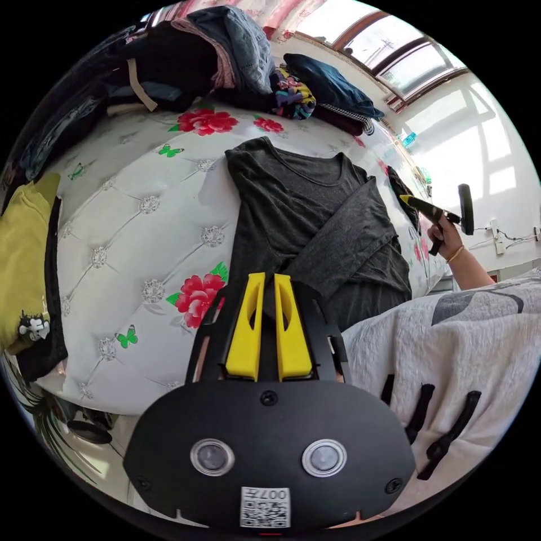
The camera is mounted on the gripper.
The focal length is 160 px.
The camera sees the point at (410, 265) at a depth of forty-six centimetres.
Measured from the camera, the farther of the point at (174, 324) and the point at (218, 349) is the point at (174, 324).
The estimated depth of the flowery bed located at (141, 226) from the camera is nineteen centimetres.
The depth of the point at (256, 158) is twenty-eight centimetres.
From the lens, the point at (391, 304) is about thirty-five centimetres away.
The range from the camera to the point at (180, 211) is twenty-two centimetres.
Looking through the camera, the point at (203, 373) is about six centimetres away.
